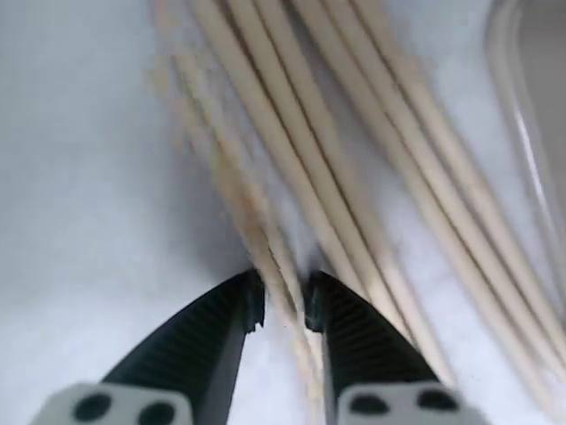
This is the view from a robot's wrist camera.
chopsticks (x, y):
x=309, y=175
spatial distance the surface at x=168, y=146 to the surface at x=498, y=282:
12 centimeters
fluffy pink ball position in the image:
no fluffy pink ball visible
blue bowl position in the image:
no blue bowl in view
